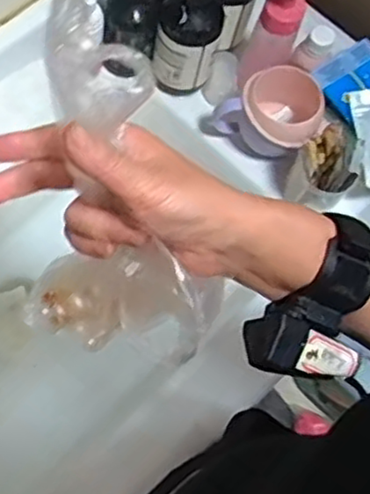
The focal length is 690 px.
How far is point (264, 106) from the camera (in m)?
0.762
